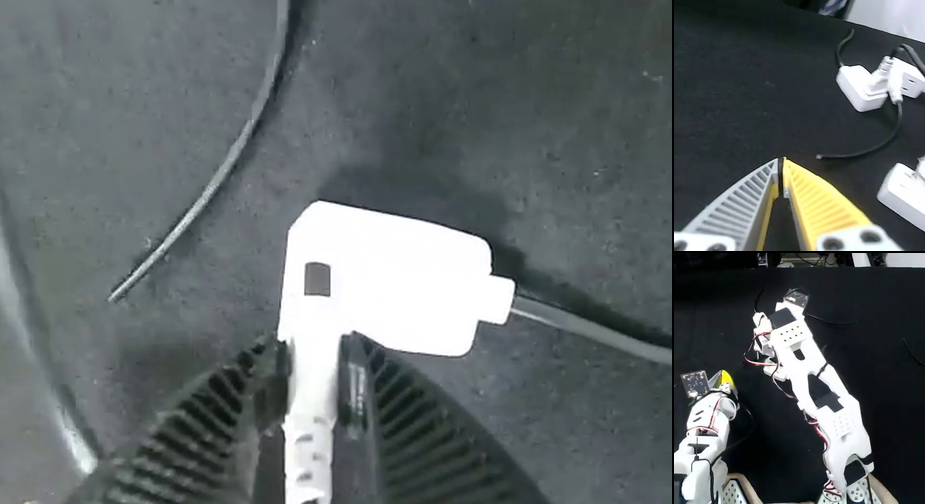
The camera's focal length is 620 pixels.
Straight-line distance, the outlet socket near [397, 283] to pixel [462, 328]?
Approx. 2.1 cm

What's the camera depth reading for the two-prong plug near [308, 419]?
Approx. 12.3 cm

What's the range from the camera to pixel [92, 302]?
Approx. 19.2 cm

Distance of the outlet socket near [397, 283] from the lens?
Approx. 14.9 cm

